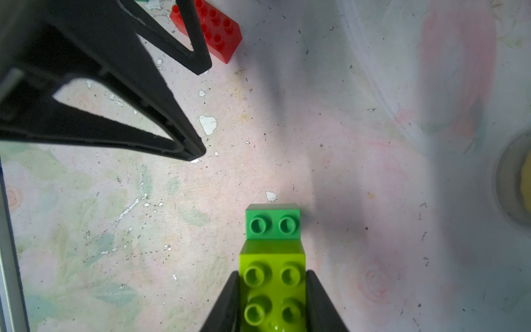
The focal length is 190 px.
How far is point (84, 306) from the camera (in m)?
0.213
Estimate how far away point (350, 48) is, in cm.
20.3
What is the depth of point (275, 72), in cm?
20.5
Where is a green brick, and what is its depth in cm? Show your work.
Location: (271, 220)
Endpoints: (246, 221), (299, 221)
Span in the image = 299 - 246 = 53 px
Real span ≈ 3.0 cm
Distance = focal length * real span / span in the image = 190 * 3.0 / 53 = 10.8 cm
